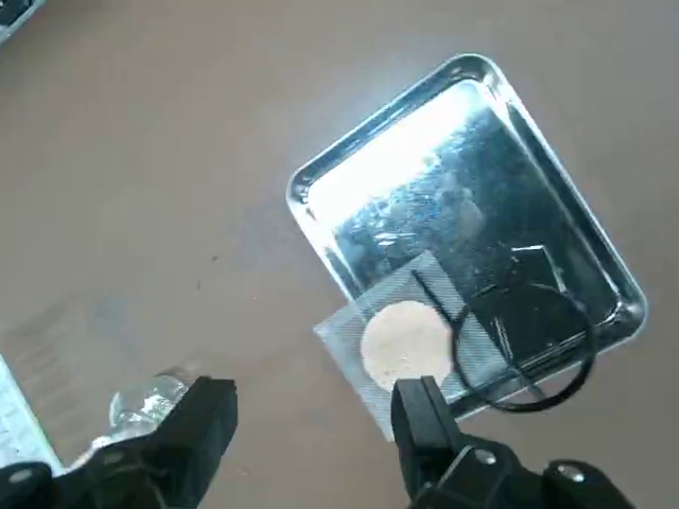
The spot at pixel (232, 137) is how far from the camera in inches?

The z-distance from the camera to the spot at pixel (232, 137) is 15.5 inches.

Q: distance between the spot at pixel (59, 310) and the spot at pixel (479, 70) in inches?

Going straight from the spot at pixel (59, 310) to the spot at pixel (479, 70) covers 19.9 inches.

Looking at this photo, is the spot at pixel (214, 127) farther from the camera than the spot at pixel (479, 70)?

yes

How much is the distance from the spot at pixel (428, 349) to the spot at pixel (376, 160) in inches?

The distance separating the spot at pixel (428, 349) and the spot at pixel (376, 160) is roughly 6.8 inches.

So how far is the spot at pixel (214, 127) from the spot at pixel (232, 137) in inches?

distance from the spot at pixel (214, 127) to the spot at pixel (232, 137) is roughly 0.8 inches

